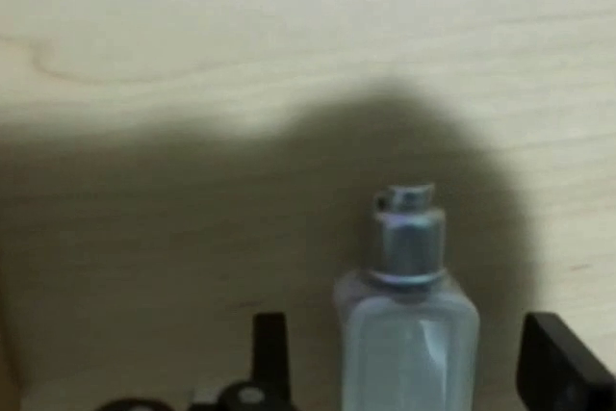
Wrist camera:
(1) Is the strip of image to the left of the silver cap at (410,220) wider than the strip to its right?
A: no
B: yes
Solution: B
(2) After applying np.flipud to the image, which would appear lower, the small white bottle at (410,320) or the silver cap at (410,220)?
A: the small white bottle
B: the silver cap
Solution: B
